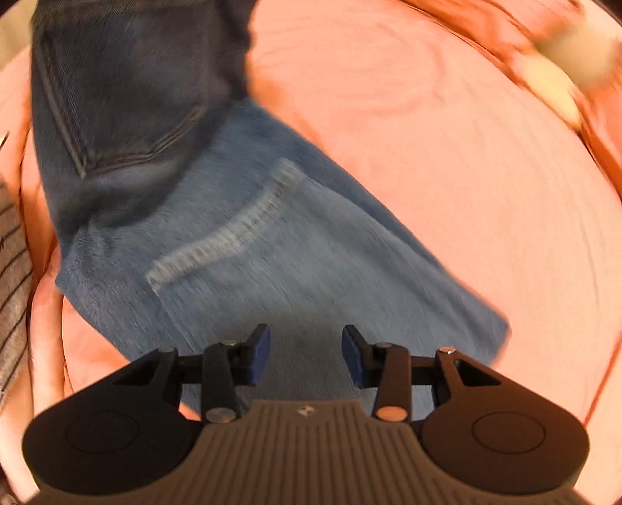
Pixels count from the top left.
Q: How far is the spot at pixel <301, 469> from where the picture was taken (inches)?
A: 1.6 inches.
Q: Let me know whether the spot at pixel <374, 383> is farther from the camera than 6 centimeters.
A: Yes.
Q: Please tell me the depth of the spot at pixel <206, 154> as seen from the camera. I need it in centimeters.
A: 27.5 centimeters.
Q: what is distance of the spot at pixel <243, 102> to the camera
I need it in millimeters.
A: 302 millimeters.
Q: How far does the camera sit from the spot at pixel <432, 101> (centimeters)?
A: 38.4 centimeters.
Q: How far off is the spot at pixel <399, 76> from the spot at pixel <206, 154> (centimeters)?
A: 34.9 centimeters.
